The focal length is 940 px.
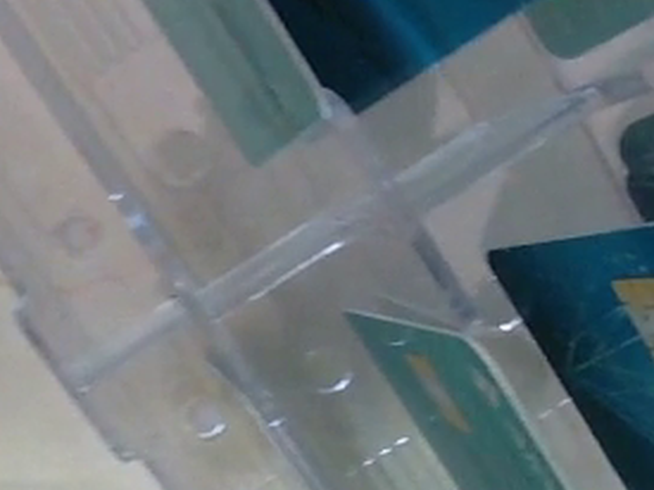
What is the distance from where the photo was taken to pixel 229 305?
0.158 meters

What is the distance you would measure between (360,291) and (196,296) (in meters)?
0.027

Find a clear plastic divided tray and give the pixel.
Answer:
(219,324)

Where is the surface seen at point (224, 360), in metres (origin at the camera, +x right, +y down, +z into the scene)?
(-0.017, 0.020, 0.159)

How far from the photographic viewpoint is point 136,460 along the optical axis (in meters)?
0.161

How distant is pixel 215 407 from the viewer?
0.527 ft

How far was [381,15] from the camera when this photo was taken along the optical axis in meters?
0.083

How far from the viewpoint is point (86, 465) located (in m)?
0.161

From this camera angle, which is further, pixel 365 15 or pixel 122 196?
pixel 122 196

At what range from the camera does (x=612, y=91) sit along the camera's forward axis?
83mm

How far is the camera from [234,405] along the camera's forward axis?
161 mm

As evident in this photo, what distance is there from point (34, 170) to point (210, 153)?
29 millimetres

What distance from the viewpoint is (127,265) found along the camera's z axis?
15.8cm

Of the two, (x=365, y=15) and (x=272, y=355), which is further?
(x=272, y=355)

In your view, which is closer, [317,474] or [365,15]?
[365,15]

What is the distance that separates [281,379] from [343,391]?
11 mm

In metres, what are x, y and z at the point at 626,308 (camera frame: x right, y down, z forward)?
(0.030, 0.006, 0.091)

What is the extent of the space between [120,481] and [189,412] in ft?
0.057
